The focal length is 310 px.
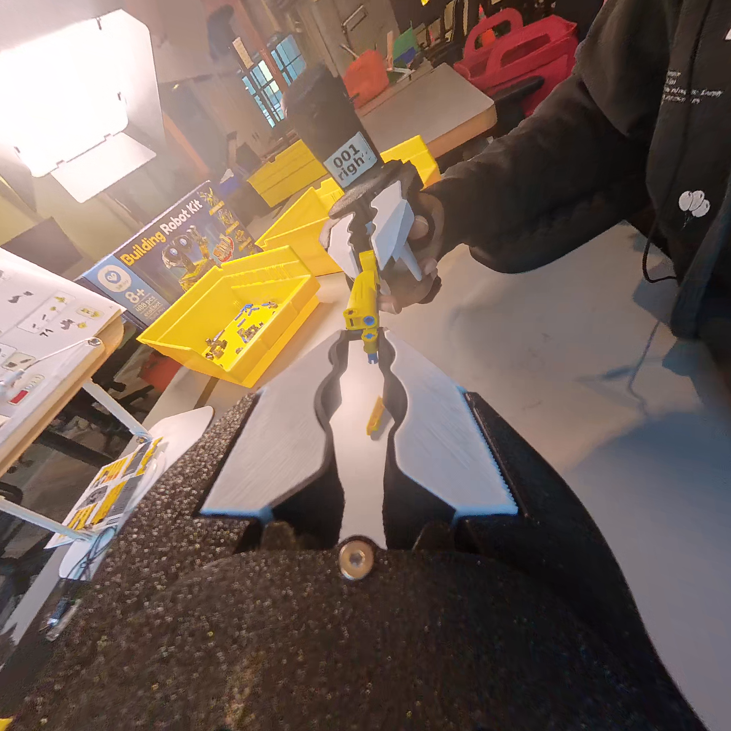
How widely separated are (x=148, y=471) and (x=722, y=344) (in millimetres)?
583

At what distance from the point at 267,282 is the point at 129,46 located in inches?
15.21

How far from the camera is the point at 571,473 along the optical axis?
19.0 cm

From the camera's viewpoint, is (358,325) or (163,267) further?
(163,267)

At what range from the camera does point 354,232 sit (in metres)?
0.23

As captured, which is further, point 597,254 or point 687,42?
point 597,254

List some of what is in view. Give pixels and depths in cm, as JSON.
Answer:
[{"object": "boxed kit", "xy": [174, 253], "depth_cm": 61.4}, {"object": "yellow bin", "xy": [237, 316], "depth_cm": 67.3}, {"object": "desk", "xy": [554, 395], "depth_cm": 22.6}]

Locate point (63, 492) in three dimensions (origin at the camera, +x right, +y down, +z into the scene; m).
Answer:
(-2.217, 0.933, 2.253)

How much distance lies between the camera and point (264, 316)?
0.60 metres

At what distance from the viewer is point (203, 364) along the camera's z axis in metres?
0.44

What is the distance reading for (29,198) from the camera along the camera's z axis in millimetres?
509

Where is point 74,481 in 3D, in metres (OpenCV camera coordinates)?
(-2.147, 0.859, 2.265)

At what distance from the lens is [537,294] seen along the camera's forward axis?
29.8 cm

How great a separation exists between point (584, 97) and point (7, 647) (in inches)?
32.79

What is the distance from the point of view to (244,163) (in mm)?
1544

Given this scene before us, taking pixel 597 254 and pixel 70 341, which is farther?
pixel 70 341

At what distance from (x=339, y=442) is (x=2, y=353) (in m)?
0.37

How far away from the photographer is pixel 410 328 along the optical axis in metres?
0.36
